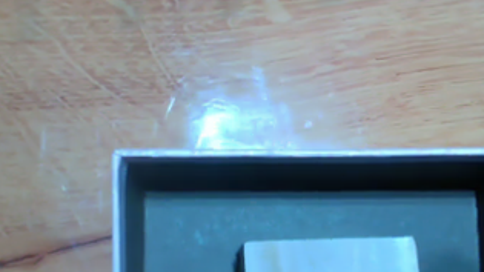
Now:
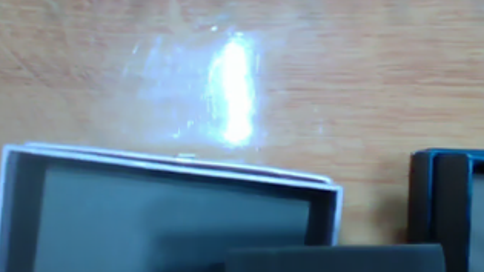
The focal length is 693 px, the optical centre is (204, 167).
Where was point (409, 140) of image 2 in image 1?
out of view
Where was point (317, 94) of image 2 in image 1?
[456, 72]
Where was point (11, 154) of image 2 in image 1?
[123, 163]
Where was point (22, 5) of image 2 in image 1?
[92, 15]
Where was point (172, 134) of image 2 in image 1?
[289, 141]
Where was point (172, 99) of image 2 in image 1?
[283, 99]
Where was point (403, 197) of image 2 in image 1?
out of view
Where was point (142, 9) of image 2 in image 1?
[233, 2]
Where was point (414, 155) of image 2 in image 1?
out of view
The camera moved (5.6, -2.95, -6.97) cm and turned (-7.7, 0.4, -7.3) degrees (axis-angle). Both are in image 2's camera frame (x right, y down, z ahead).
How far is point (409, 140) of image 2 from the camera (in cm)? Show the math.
In image 1: out of view, so can't triangulate
Estimated depth ≈ 37.1 cm
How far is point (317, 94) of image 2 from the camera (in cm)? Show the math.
In image 1: (456, 72)
Lens distortion: small
Without the rotation = (456, 72) rotated by (7.7, -0.4, 7.3) degrees = (473, 9)
Disparity in x = 473 − 317 = 156 px
Pixels from centre = 473 − 204 = 269 px
Depth = (focal length × move right − pixels from centre × move ahead) ÷ disparity = (693 × 5.6 − 269 × (-6.97)) ÷ 156 = (3880.8 − (-1874.93)) ÷ 156 = 5755.73 ÷ 156 = 36.9 cm
